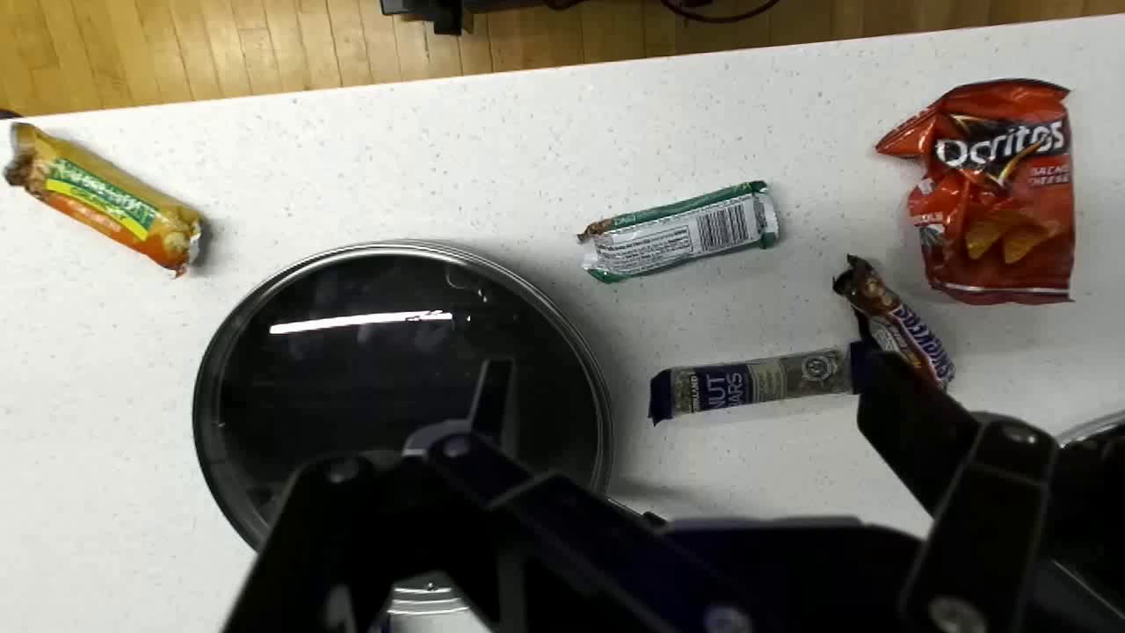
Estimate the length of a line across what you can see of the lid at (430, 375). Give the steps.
Real span: about 26.4 cm
Edge pixels: (194, 416), (587, 349)
Span in pixels = sqrt((587 - 194)^2 + (416 - 349)^2) = 399 px
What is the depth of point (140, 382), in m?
0.483
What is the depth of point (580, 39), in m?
1.196
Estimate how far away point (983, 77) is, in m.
0.417
